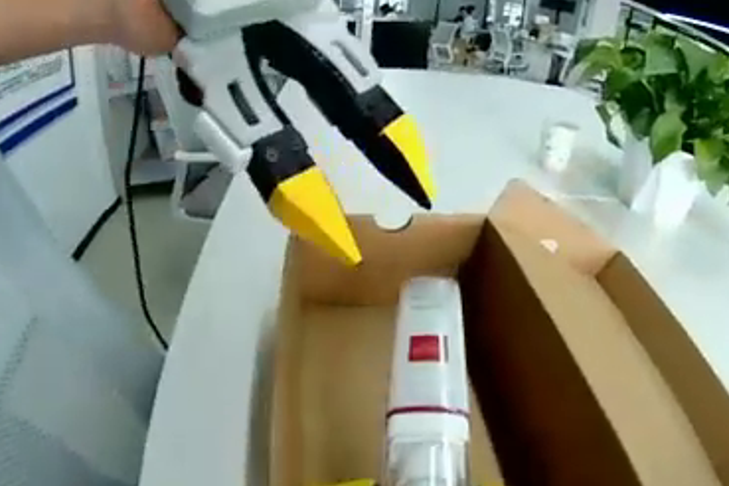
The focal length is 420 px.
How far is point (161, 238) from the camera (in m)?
1.709
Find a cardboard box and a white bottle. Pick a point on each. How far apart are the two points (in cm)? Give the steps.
Cardboard box: pixel (603, 415), depth: about 18.9 cm
White bottle: pixel (429, 404), depth: about 13.4 cm
Difference in the image plane: about 9.1 cm
Depth difference = 18.9 - 13.4 = 5.5 cm
Distance = sqrt(difference in the image plane^2 + depth difference^2) = sqrt(9.1^2 + 5.5^2) = 10.6 cm
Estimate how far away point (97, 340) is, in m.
0.229
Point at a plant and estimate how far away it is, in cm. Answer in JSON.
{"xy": [678, 93], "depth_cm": 44.7}
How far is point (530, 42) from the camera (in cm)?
501.7
